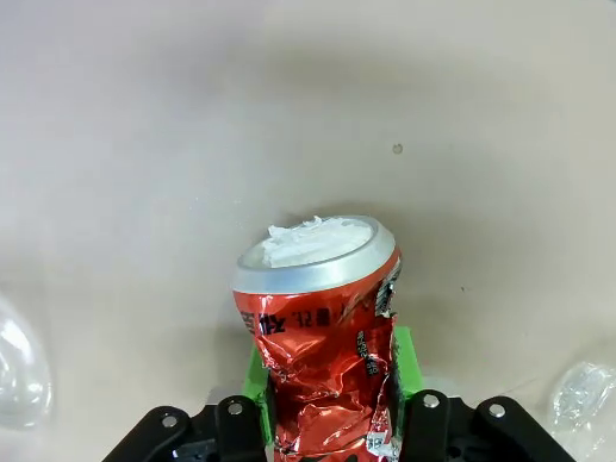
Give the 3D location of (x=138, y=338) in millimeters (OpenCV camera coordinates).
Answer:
(-70, 44, 164)

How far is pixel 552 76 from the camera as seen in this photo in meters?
0.153

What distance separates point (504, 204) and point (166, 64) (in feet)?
0.464

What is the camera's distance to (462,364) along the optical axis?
17.6cm

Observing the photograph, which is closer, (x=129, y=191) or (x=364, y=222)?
(x=364, y=222)

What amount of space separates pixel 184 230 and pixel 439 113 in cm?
10.5

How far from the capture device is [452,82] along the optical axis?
0.152 metres

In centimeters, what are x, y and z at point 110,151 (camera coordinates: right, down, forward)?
(-7.4, -3.0, 14.9)

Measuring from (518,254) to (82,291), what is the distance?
0.596ft

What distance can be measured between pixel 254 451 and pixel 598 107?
18.9cm

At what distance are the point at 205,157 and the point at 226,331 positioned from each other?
0.068 m

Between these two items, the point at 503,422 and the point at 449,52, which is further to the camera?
the point at 449,52

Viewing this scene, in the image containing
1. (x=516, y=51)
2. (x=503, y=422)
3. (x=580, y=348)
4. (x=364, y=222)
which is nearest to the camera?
(x=503, y=422)

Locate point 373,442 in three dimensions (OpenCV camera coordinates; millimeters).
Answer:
(21, 68, 126)

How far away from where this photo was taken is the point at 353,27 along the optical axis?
146 millimetres

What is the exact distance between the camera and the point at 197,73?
0.479 ft

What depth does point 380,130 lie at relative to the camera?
0.154m

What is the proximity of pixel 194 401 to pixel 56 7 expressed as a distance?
6.84 inches

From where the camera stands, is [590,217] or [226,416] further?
[590,217]

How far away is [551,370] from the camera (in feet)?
0.595

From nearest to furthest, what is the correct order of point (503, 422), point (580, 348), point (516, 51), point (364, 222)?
1. point (503, 422)
2. point (364, 222)
3. point (516, 51)
4. point (580, 348)

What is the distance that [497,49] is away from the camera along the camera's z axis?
15.0 cm

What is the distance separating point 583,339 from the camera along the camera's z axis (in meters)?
0.179
